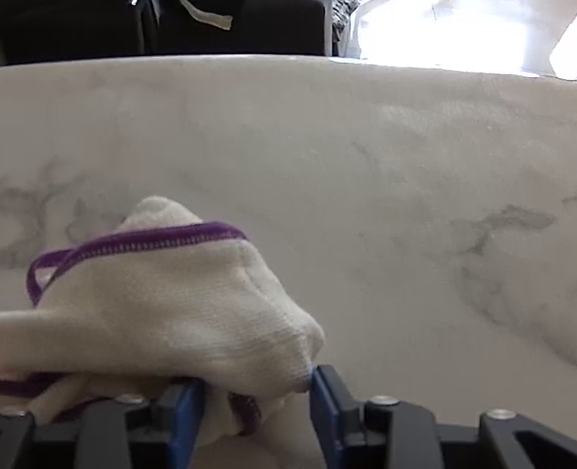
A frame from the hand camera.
The camera is separated from the spot at 272,457 by 171 mm.
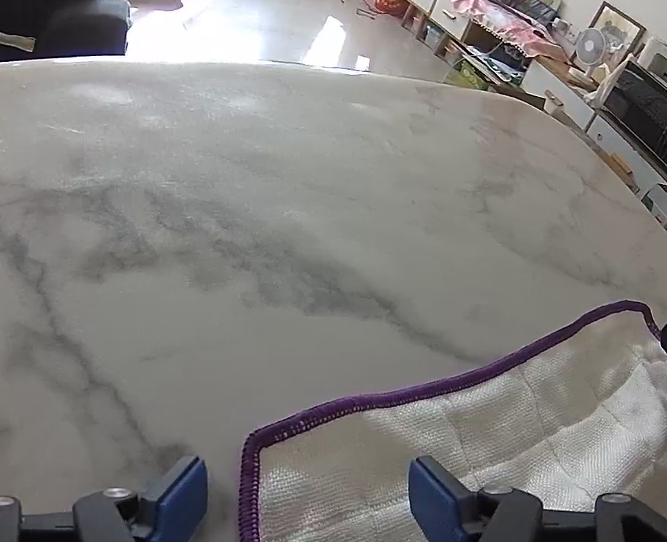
The camera is separated from the spot at 599,62 by 2171 mm.
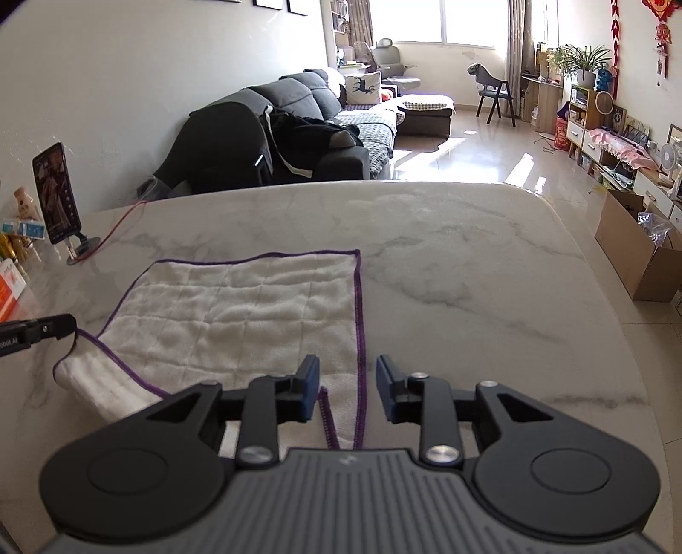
The camera is separated from the spot at 405,173 by 2255 mm.
